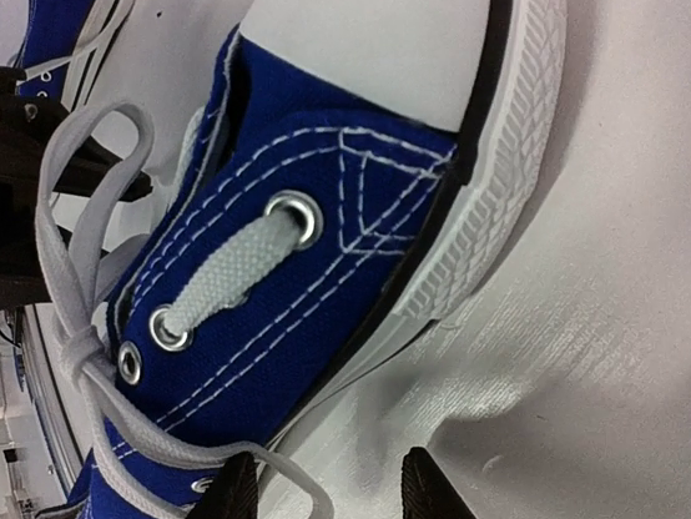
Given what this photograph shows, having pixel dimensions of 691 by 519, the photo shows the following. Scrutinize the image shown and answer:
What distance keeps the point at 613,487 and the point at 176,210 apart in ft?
0.370

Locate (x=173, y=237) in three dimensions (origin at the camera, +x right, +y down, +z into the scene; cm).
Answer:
(-3.1, -0.4, 7.4)

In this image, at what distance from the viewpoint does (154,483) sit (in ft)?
0.292

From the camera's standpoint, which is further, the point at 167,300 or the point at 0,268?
the point at 0,268

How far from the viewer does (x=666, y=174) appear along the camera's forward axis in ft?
0.218

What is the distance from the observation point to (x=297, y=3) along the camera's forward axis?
0.069 m

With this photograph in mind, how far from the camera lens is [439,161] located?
0.061 m

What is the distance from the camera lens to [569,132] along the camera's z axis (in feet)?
0.259

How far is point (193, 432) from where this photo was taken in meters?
0.082

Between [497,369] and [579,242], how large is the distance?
33mm

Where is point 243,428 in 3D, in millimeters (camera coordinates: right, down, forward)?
(-21, 35, 84)

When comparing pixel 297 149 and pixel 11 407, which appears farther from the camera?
pixel 11 407

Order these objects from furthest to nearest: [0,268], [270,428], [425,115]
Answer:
[0,268] > [270,428] > [425,115]

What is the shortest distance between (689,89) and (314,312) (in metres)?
0.085

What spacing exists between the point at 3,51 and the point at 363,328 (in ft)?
2.180

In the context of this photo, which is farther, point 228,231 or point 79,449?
point 79,449

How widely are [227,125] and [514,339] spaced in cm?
7.6

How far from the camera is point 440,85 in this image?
58mm

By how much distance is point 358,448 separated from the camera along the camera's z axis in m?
0.113

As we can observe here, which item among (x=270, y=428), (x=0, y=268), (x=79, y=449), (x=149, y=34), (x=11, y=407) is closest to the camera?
(x=270, y=428)

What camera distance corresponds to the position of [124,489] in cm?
7.9

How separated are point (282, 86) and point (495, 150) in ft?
0.121

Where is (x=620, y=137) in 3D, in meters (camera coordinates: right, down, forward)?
(0.055, -0.024, 0.072)
